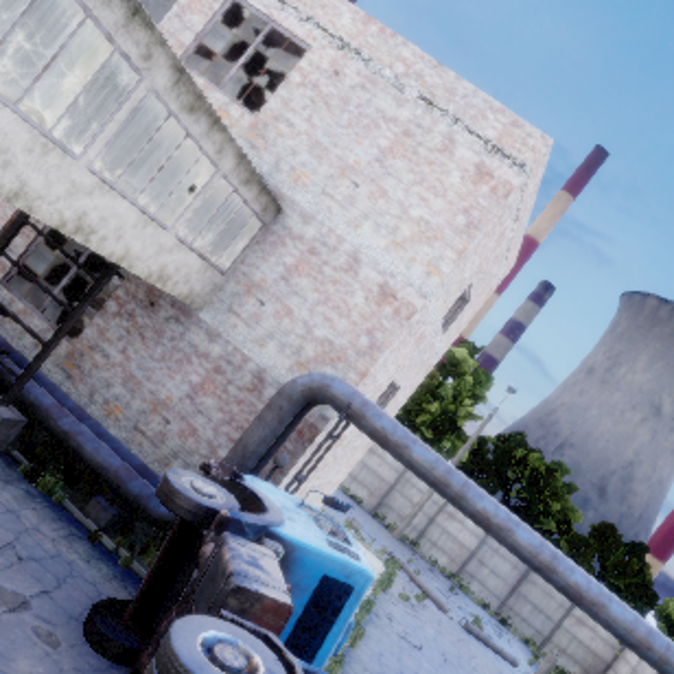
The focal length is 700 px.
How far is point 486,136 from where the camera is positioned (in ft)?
52.8

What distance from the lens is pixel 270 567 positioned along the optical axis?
8522mm

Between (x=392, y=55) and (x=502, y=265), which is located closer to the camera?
(x=392, y=55)

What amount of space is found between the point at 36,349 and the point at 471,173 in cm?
1108

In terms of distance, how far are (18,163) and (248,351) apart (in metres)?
7.65

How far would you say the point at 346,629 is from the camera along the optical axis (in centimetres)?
1149

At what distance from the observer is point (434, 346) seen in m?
22.2

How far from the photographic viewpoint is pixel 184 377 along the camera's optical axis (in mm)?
16346

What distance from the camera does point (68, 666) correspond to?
9539 millimetres

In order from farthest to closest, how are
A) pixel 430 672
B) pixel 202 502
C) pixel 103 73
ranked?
pixel 430 672
pixel 103 73
pixel 202 502

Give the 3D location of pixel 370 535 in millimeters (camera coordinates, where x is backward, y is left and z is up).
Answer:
(-33606, -1693, -9669)

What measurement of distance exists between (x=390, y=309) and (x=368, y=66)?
19.3 feet

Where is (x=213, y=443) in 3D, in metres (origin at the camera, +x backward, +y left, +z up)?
(-15.96, 2.80, -2.44)

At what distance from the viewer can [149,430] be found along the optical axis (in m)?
16.3

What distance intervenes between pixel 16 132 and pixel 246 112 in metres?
8.90

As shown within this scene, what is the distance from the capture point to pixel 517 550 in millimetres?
12474

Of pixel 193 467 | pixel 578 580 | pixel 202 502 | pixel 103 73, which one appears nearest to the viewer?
pixel 202 502

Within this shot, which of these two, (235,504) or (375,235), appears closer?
(235,504)

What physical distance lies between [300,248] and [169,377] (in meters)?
4.28

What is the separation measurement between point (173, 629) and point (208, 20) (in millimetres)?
15490

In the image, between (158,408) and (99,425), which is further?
(158,408)

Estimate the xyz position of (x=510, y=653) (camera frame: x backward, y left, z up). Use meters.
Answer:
(-29.34, -7.54, -13.66)

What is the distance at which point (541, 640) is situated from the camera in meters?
36.9
